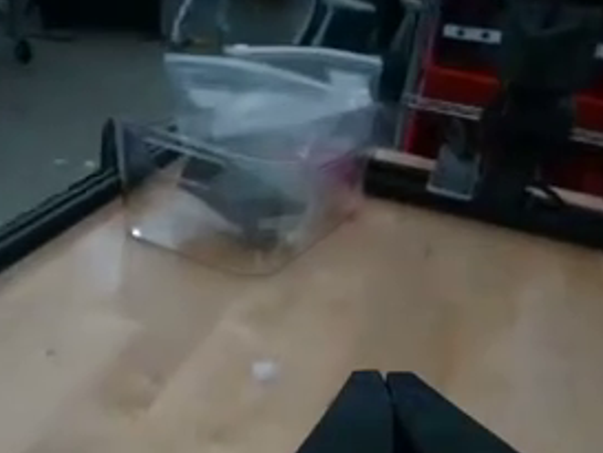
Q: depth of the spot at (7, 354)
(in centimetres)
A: 45.4
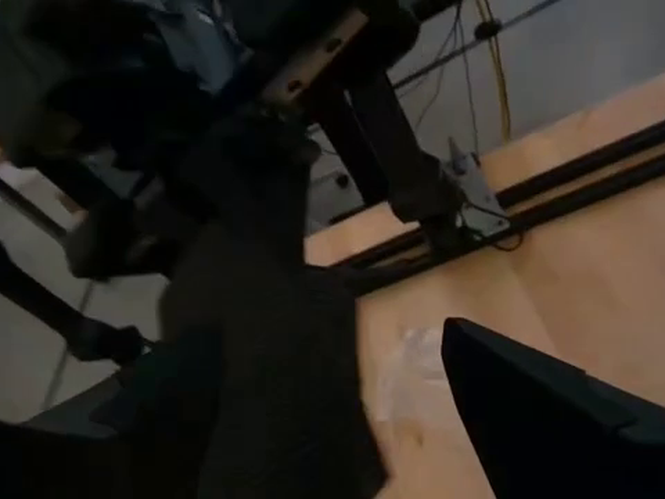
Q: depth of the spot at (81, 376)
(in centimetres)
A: 229.8
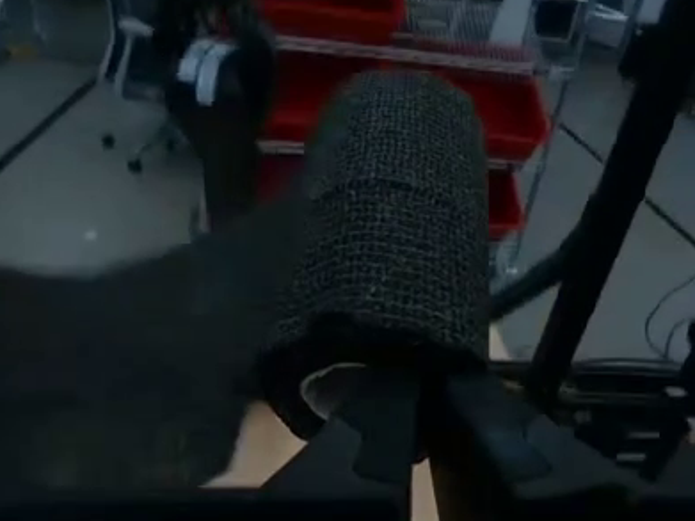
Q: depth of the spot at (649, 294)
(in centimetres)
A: 262.5
